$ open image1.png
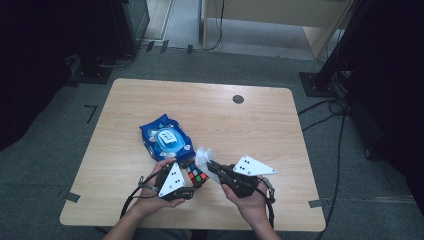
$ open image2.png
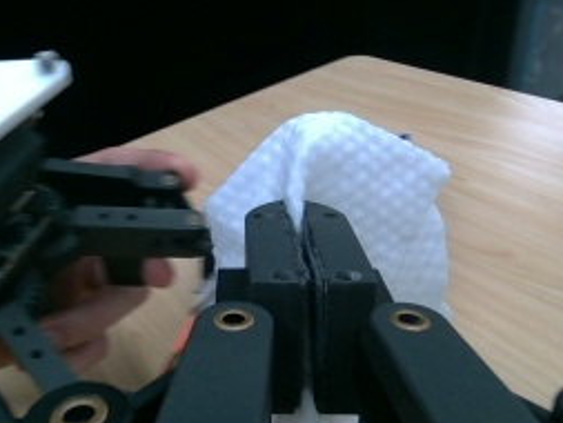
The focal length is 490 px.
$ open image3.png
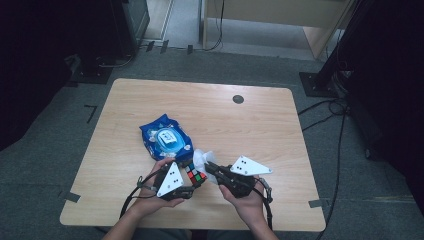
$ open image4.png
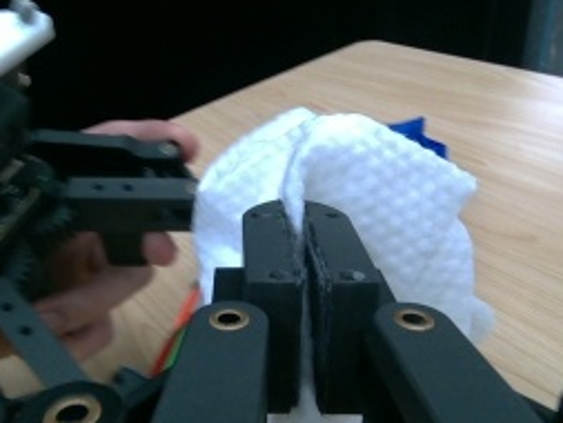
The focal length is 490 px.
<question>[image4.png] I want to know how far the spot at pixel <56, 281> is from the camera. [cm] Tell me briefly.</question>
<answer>Maybe 19.5 centimetres.</answer>
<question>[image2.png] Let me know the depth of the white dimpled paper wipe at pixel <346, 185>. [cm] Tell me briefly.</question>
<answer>Maybe 11.8 centimetres.</answer>
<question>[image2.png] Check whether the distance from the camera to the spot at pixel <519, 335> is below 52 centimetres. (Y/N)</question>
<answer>Y</answer>
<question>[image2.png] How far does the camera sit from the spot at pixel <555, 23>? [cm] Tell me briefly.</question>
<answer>About 160.8 centimetres from the camera.</answer>
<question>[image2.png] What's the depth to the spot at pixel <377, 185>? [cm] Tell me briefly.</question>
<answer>Around 12.0 centimetres.</answer>
